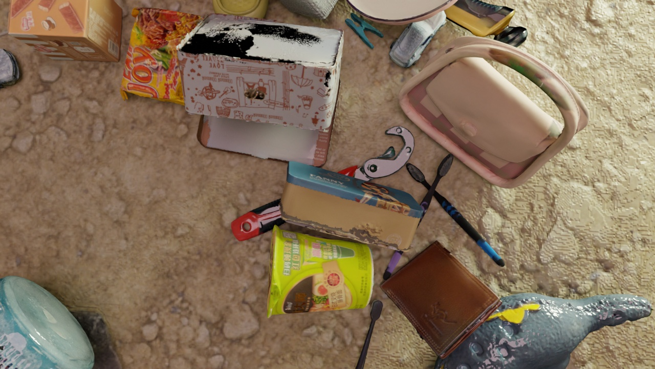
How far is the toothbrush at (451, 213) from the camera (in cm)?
62.9
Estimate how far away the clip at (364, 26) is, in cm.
64.2
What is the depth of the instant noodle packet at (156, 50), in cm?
62.3
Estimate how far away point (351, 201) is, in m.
0.548
